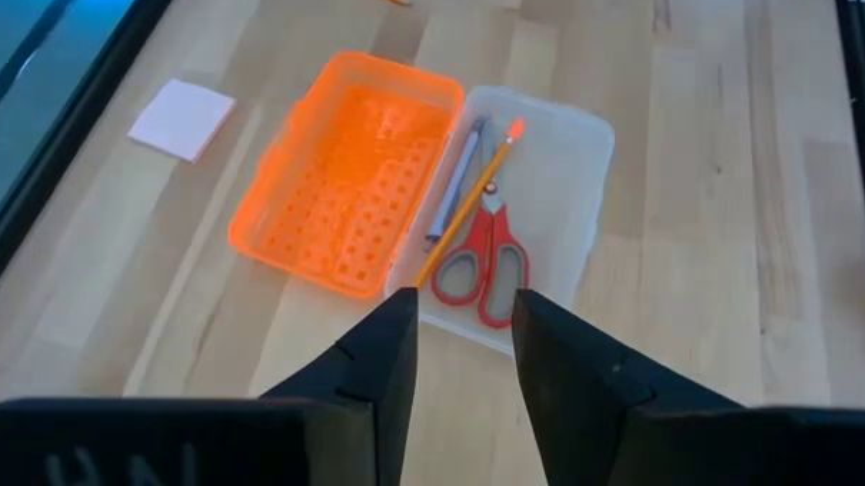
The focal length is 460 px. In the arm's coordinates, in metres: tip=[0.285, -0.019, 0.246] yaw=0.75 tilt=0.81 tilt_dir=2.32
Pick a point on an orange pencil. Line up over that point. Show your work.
Orange pencil: pixel (476, 197)
Going straight down, the gripper lands at: (438, 416)
Offset right in the picture ≈ 0.034 m
Offset up in the picture ≈ 0.175 m
Picture right, in the arm's axes = (cos(yaw), sin(yaw)) = (cos(0.75), sin(0.75)) = (0.732, 0.682)
Picture up, in the arm's axes = (-sin(yaw), cos(yaw)) = (-0.682, 0.732)
Move = offset right × picture right + offset up × picture up = 0.034 × (0.732, 0.682) + 0.175 × (-0.682, 0.732) = (-0.094, 0.151) m
Target = tip + move = (0.285, -0.019) + (-0.094, 0.151) = (0.191, 0.132) m
Length of the move = √((-0.094)² + 0.151²) = 0.178 m
Lined up before the move (within 0.02 m)? 0.178 ≥ 0.02, so no
